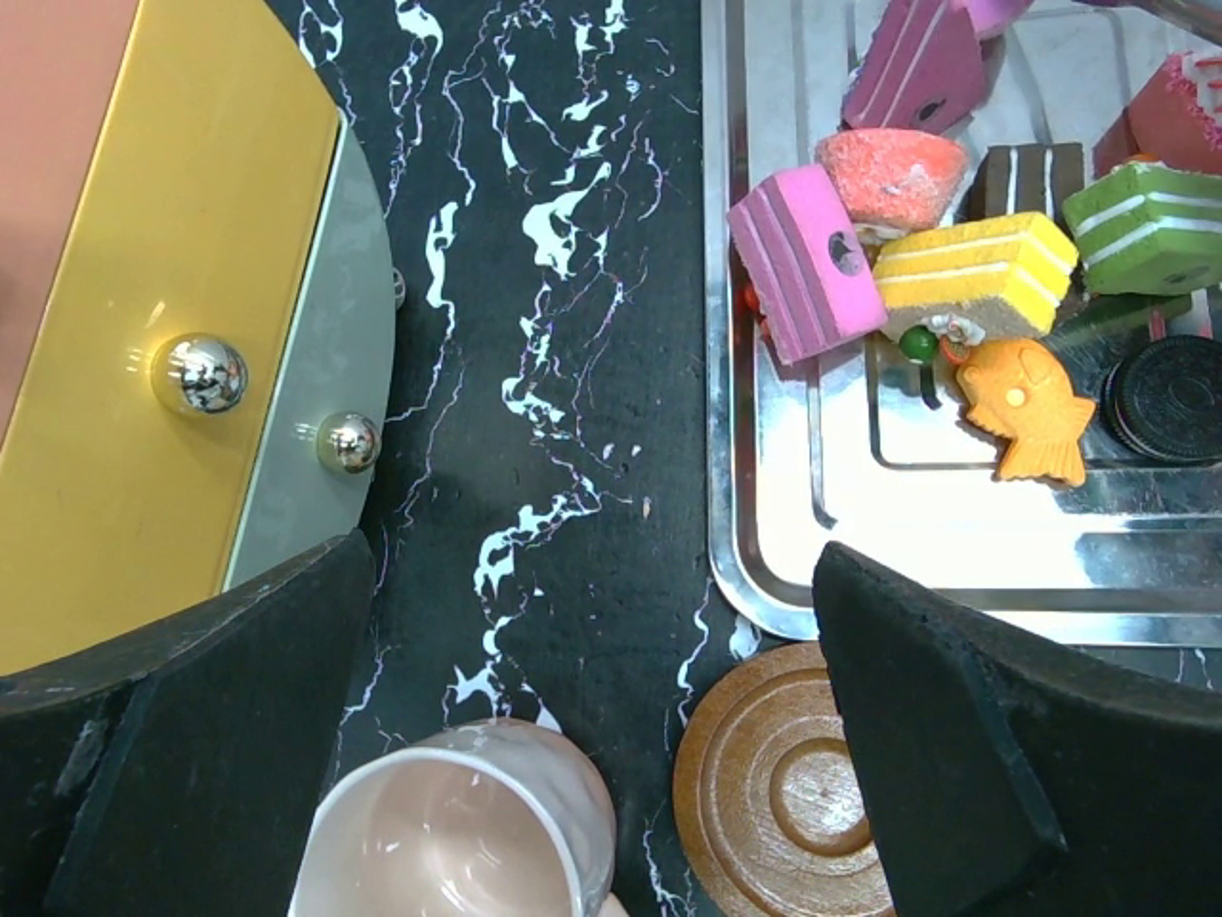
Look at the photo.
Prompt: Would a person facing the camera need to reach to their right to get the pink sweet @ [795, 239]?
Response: no

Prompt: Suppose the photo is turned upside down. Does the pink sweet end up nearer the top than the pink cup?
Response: no

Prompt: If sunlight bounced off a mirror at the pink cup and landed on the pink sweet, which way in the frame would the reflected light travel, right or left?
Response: right

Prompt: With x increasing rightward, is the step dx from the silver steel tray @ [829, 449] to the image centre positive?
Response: no

